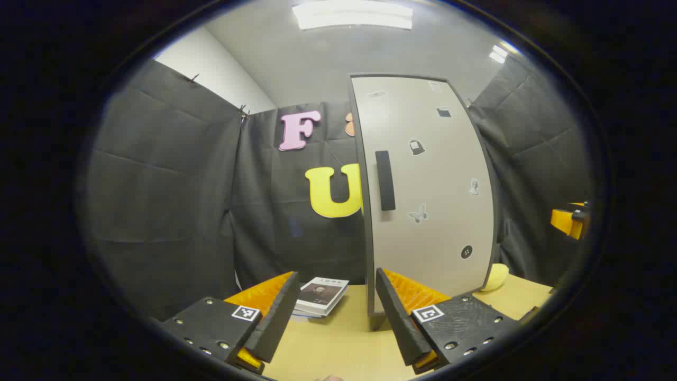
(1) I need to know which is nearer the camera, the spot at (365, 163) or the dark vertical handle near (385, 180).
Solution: The dark vertical handle near (385, 180), by the look of it.
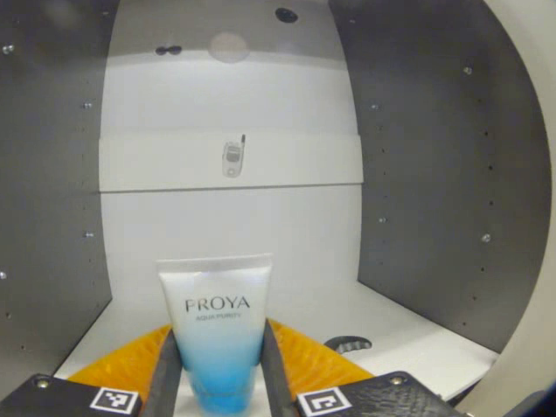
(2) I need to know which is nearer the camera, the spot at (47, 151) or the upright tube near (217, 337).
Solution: The upright tube near (217, 337), by the look of it.
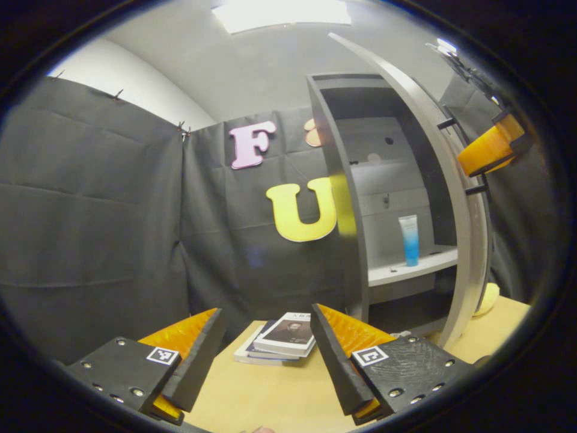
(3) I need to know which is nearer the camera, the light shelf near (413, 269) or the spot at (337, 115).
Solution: The light shelf near (413, 269), by the look of it.
